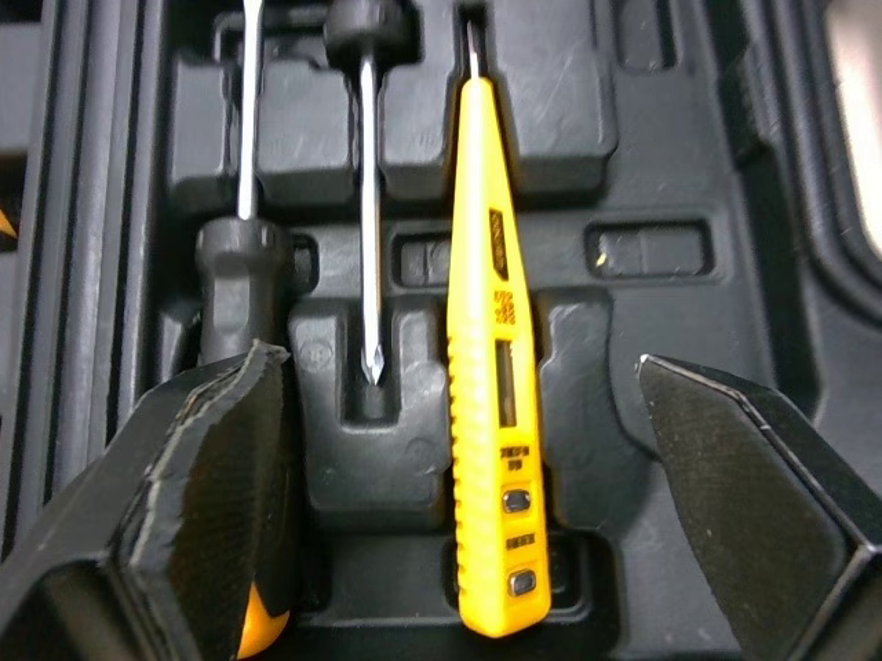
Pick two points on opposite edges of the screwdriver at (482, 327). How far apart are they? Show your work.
True span ≈ 1.7 cm
Opposite edges: (448, 329), (531, 325)
Span in pixels = √((531 - 448)² + (329 - 325)²) = 83 px
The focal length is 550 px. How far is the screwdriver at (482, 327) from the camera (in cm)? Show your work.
Distance from the camera = focal length × true span / span in pixels = 550 × 1.7 / 83 = 11.3 cm
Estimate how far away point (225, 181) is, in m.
0.121
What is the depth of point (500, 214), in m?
0.114
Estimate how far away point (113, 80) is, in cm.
12.1
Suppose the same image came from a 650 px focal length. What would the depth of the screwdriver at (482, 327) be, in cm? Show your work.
Distance from the camera = focal length × true span / span in pixels = 650 × 1.7 / 83 = 13.3 cm
